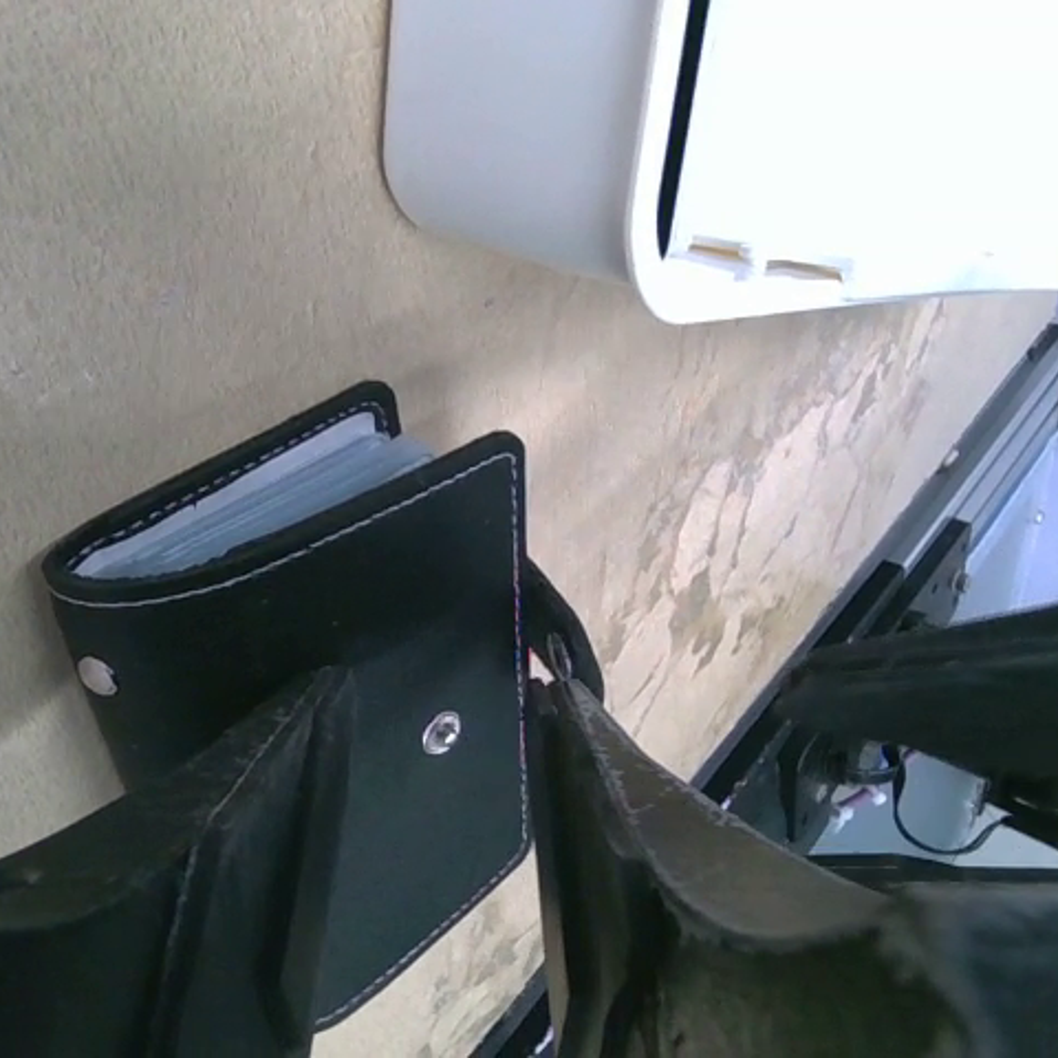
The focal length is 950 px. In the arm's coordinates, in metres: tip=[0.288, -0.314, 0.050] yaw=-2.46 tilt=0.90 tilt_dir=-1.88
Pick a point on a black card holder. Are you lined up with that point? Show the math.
Black card holder: at (373, 589)
Spot straight below the gripper: (382, 659)
Offset right in the picture ≈ -0.001 m
Offset up in the picture ≈ 0.013 m
Picture right, in the arm's axes = (cos(yaw), sin(yaw)) = (cos(-2.46), sin(-2.46)) = (-0.777, -0.630)
Picture up, in the arm's axes = (-sin(yaw), cos(yaw)) = (0.630, -0.777)
Move = offset right * picture right + offset up * picture up = -0.001 * (-0.777, -0.630) + 0.013 * (0.630, -0.777) = (0.009, -0.009) m
New position = tip + move = (0.288, -0.314) + (0.009, -0.009) = (0.297, -0.323) m
Length of the move = sqrt(0.009^2 + (-0.009)^2) = 0.013 m
Lined up (within 0.02 m)? 0.013 < 0.02, so yes
